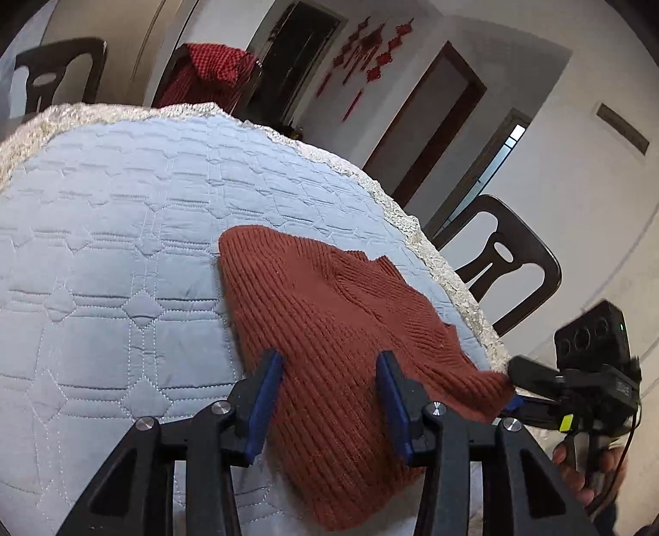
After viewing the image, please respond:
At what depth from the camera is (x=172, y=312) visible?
14.2 cm

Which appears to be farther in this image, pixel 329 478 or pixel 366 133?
pixel 366 133

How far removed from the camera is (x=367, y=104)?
2.170 metres

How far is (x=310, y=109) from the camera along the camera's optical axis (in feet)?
9.828

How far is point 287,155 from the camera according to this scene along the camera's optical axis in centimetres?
45.3

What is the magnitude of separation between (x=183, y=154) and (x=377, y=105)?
231.5 cm

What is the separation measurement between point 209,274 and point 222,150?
255 millimetres

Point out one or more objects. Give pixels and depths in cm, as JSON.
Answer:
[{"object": "rust-red ribbed knit garment", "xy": [327, 318], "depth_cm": 13.8}, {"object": "pale blue quilted table cover", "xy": [107, 250], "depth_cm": 14.3}]

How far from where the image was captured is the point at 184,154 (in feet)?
0.952

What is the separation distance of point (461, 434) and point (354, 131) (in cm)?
263.8

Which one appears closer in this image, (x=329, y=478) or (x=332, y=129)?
(x=329, y=478)

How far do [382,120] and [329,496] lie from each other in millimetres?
2552

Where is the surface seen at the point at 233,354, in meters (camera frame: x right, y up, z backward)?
(-0.057, -0.051, -0.144)

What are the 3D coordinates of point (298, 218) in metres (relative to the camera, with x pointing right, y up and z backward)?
(-0.035, 0.057, -0.301)

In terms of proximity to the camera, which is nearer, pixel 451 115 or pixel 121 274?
pixel 121 274

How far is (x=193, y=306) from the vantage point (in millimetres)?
154

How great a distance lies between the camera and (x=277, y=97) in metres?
3.260

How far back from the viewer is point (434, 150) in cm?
272.2
